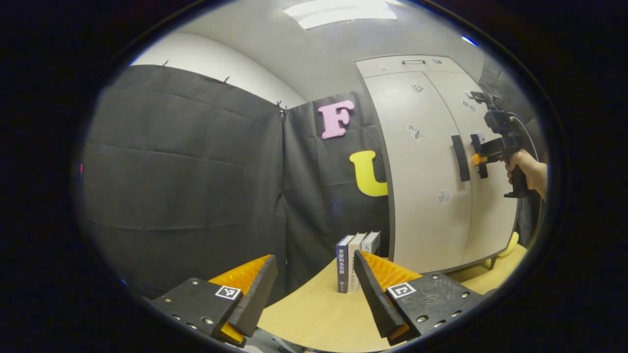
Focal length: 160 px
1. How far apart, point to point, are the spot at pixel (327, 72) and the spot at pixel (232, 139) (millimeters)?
Roughly 2063 millimeters
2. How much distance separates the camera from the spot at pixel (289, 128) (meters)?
Roughly 1.20 meters
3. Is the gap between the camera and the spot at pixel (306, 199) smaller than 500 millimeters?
No
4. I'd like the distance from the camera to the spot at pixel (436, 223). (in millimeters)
Roughly 328 millimeters
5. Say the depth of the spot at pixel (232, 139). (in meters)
Roughly 0.81 meters
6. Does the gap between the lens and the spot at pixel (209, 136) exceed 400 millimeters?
Yes
